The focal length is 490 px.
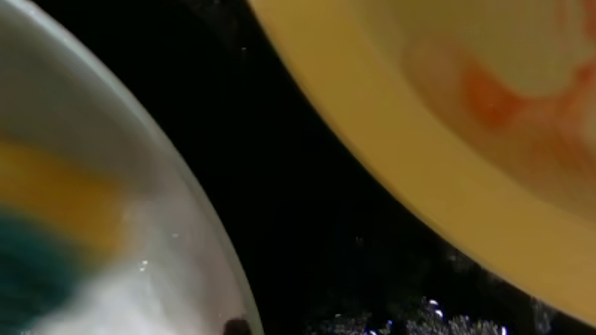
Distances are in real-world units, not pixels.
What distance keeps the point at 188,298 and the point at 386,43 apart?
0.197 feet

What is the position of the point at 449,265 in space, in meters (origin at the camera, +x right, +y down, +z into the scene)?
(0.029, 0.019, 0.095)

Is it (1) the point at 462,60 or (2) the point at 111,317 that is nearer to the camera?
(1) the point at 462,60

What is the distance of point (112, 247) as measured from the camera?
9.4 centimetres

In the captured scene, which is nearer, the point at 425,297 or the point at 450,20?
the point at 450,20

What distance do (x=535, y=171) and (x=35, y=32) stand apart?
0.295ft

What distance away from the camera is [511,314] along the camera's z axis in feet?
0.316

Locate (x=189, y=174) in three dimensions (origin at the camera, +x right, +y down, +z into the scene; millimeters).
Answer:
(-21, 1, 92)

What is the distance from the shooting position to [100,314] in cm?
9.9

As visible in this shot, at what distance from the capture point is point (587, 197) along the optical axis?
3.10 inches

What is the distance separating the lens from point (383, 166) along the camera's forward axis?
0.076 m

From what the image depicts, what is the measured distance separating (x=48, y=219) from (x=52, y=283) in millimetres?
15

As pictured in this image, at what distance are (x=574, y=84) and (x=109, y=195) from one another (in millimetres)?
82

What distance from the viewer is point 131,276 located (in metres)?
0.095

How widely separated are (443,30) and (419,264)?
4.4 centimetres

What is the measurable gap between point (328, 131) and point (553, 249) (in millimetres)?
41

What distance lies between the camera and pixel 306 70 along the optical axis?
0.074 m

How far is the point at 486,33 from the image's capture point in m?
0.076

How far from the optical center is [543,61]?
0.251ft

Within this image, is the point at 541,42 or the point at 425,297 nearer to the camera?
the point at 541,42

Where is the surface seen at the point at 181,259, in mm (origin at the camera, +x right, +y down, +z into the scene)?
(-23, 18, 93)
